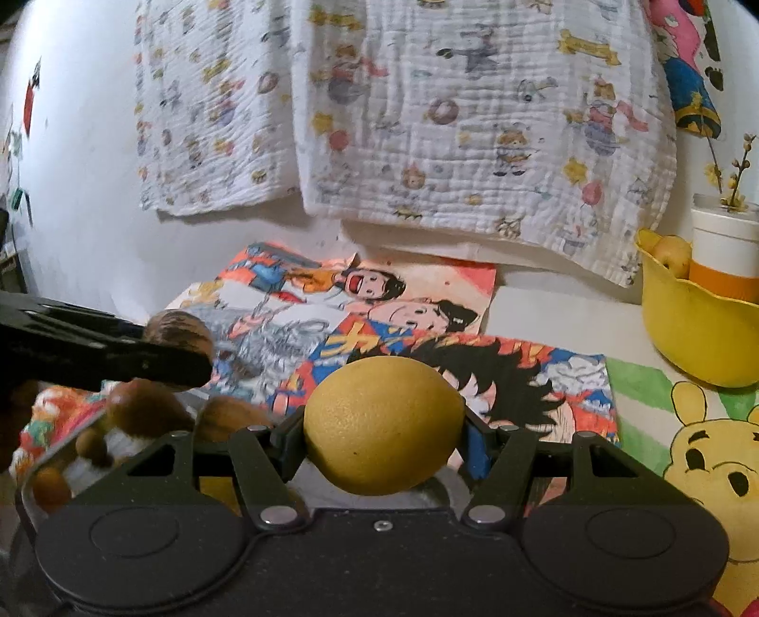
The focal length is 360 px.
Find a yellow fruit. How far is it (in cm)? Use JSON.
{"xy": [383, 423], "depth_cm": 10.5}
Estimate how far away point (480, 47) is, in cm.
29.6
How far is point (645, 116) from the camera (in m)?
0.243
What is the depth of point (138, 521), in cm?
4.4
